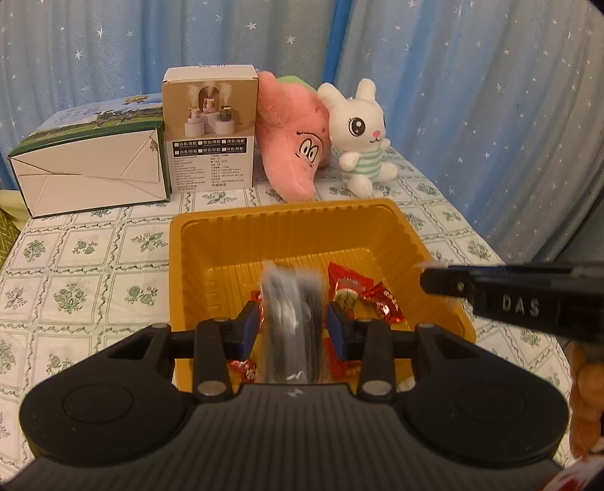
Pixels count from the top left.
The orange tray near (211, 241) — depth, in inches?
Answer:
~11.8 in
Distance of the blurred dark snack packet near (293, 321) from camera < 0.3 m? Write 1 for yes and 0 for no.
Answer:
1
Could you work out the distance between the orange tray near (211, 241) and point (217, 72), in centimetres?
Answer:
~24.2 cm
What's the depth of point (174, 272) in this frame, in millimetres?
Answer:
~235 mm
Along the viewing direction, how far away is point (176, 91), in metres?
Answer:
~0.314 m
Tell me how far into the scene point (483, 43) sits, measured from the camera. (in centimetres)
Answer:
~48.1 cm
